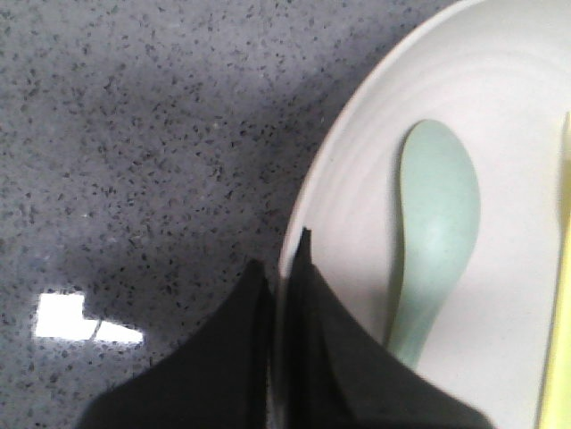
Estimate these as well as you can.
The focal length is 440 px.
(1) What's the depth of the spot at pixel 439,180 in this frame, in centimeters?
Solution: 18.1cm.
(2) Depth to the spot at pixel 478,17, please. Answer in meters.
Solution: 0.162m.
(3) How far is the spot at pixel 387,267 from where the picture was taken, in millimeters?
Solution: 174mm.
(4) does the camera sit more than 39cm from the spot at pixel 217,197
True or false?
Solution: False.
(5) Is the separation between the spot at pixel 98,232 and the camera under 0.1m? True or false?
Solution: False.
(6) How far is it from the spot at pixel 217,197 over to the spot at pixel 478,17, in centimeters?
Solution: 12.1cm.
